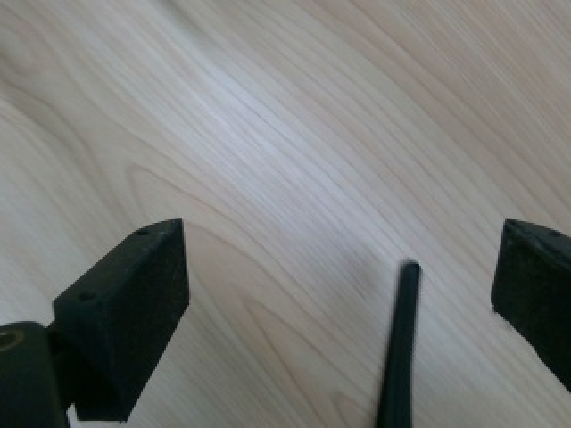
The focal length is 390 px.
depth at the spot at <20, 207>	5.9 inches.
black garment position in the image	No black garment visible.
